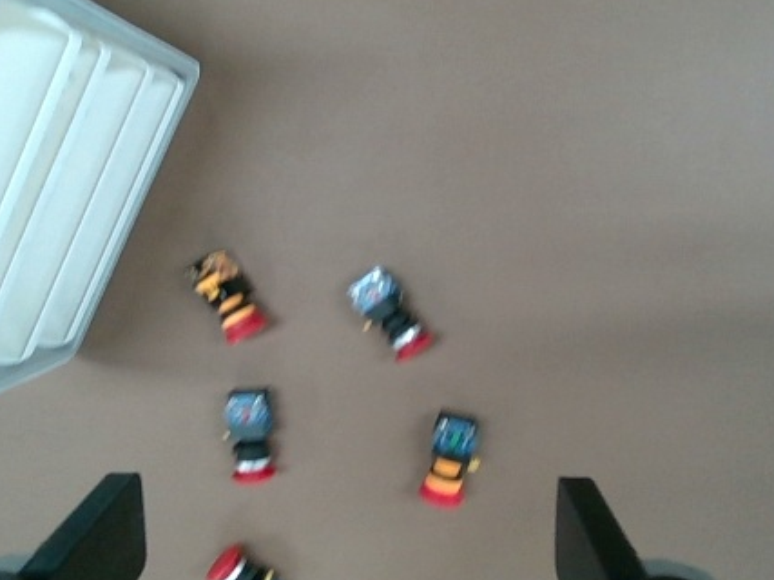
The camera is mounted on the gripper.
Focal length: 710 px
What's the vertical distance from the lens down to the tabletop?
Around 61.1 cm
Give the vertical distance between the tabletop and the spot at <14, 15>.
Around 25.7 cm
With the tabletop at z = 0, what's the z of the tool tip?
Around 45.3 cm
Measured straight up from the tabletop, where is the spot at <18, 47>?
Around 24.6 cm
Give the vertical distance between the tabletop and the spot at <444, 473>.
Around 3.0 cm
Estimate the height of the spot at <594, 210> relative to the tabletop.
Around 0.0 cm
